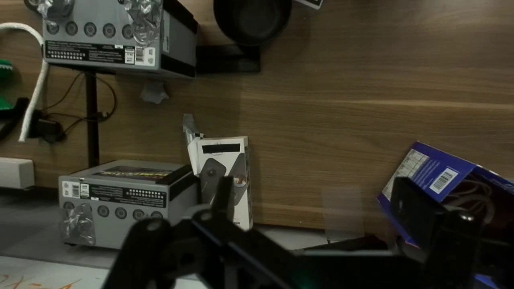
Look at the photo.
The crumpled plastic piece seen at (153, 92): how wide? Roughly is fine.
About 61 mm across.
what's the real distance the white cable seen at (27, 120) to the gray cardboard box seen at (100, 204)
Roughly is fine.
373 mm
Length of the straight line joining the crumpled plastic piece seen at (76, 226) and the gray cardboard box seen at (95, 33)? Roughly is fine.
My estimate is 379 mm.
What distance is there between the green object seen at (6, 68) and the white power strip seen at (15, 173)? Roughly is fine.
The distance is about 273 mm.
